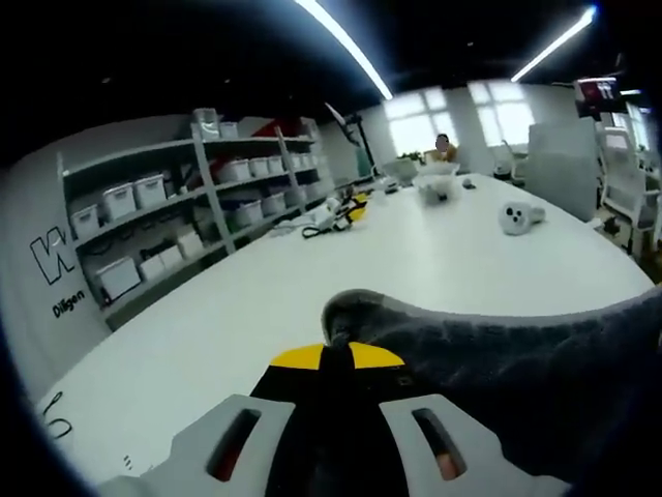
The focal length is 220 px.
Along the viewing direction, how far away is the spot at pixel column 340, row 158? Answer in centimetres.
Answer:
approximately 529cm
How far does the camera sit from the spot at pixel column 386, row 242? Answer in centimetres.
Answer:
approximately 48cm
Is the spot at pixel column 273, row 193 nearer to the camera than the spot at pixel column 321, row 157, or the other way round?
Answer:
the spot at pixel column 273, row 193
Let me know the depth of the spot at pixel column 292, row 222. Answer in centimetres.
Answer:
approximately 103cm
Depth reading at the spot at pixel column 335, row 84? Answer in centimetres.
Answer:
approximately 342cm
the depth at the spot at pixel column 272, row 175? Answer in centimetres.
Answer:
approximately 282cm
What's the spatial distance between the spot at pixel column 292, row 222 and the spot at pixel column 340, row 158? Answer in centimetres.
Answer:
approximately 478cm
